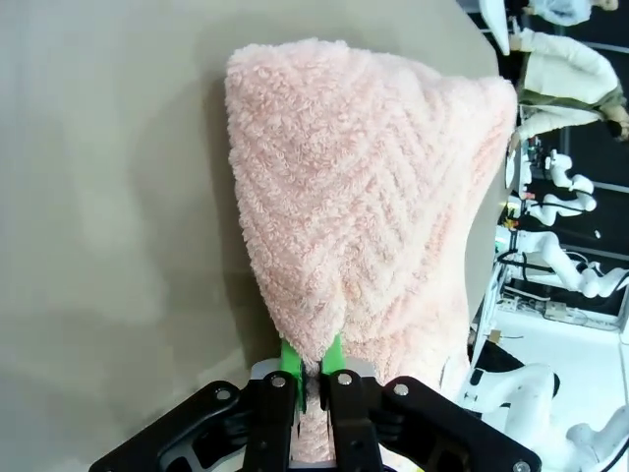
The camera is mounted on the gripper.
Question: If I'm looking through this camera, how far away is the surface at [615, 172]?
Answer: 3168 millimetres

Question: The surface at [53, 331] is how far from the camera?
Answer: 80 millimetres

Question: So how far away from us is the surface at [539, 353] in this picture?
Answer: 3464 millimetres

Question: Range to the surface at [570, 208]?
Answer: 2078 millimetres

Question: Tell me which of the surface at [96, 367] and the surface at [195, 186] is more distant from the lens.
Answer: the surface at [195, 186]

Question: what is distance of the surface at [34, 46] to the camera
Answer: 62 millimetres

